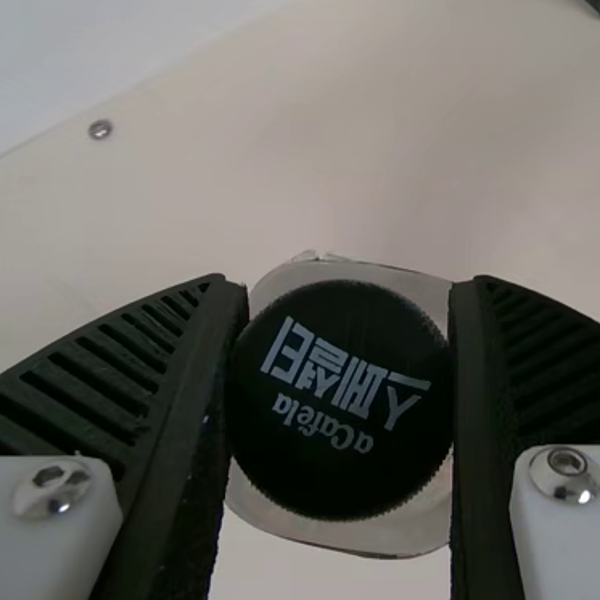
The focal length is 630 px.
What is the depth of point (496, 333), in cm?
10.3
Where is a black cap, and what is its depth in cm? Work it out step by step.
Pixel: (340, 388)
Opposite edges: (338, 282), (338, 518)
Size in pixels = 518 - 282 = 236 px
Physical size ≈ 3.8 cm
Depth = focal length × physical size / size in pixels = 630 × 3.8 / 236 = 10.1 cm
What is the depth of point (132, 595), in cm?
6.2
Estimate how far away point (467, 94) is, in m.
0.398
